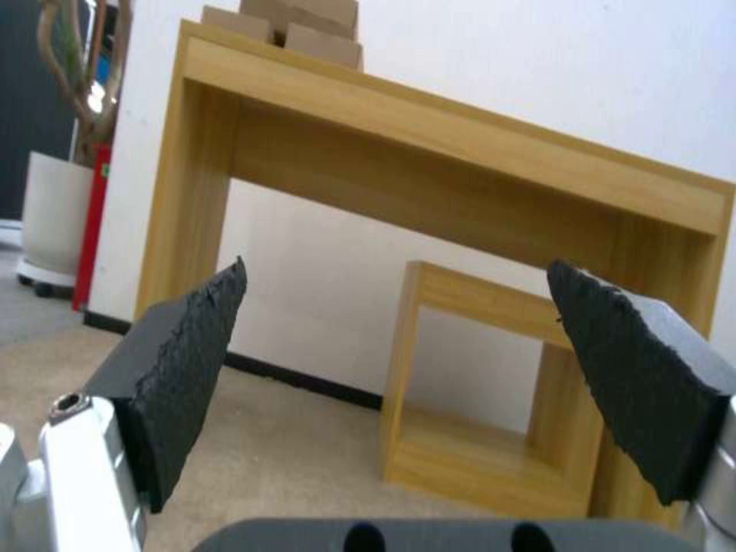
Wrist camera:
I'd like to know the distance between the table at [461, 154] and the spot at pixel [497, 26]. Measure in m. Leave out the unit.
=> 0.88
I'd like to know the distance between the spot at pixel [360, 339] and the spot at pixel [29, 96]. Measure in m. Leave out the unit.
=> 2.30
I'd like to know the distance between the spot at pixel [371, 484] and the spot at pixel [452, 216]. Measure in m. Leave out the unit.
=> 0.69
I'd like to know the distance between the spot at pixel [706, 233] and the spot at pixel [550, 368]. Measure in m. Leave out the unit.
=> 0.56
